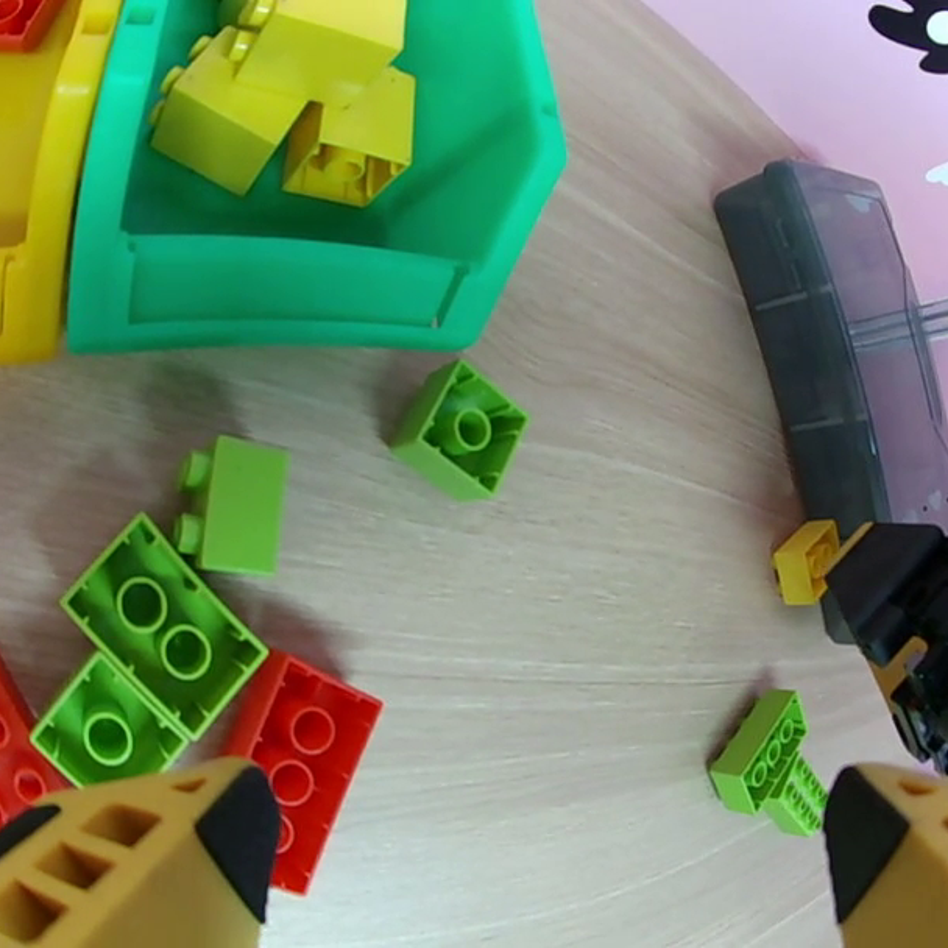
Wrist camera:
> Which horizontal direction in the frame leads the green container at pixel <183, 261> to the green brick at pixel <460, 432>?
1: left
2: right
2: right
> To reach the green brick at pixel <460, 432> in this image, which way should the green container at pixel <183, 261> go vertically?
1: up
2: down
2: down
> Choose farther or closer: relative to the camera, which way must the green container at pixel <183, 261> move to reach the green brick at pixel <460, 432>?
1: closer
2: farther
2: farther
